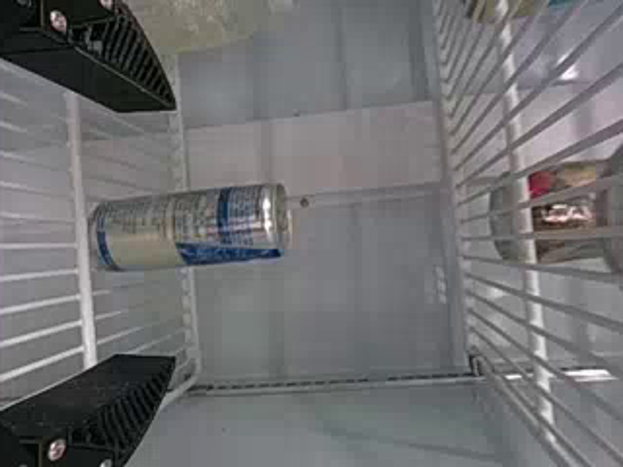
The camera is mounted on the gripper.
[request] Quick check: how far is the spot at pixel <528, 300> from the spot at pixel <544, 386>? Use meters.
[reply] 0.047
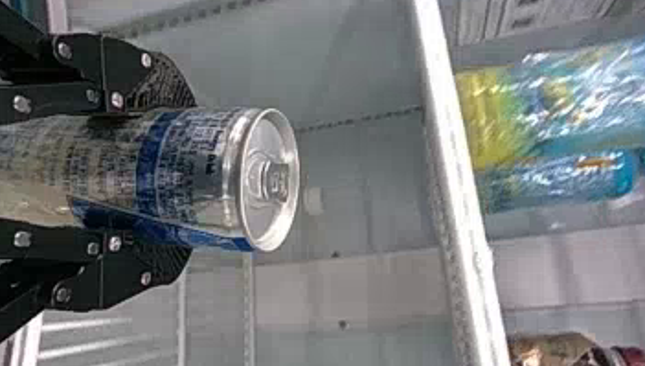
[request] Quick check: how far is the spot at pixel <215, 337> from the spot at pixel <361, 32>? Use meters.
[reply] 0.443
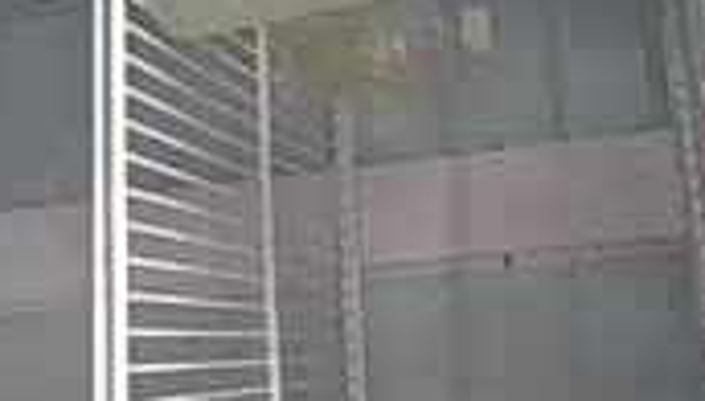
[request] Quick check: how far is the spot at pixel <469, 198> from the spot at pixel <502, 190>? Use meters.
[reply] 0.028
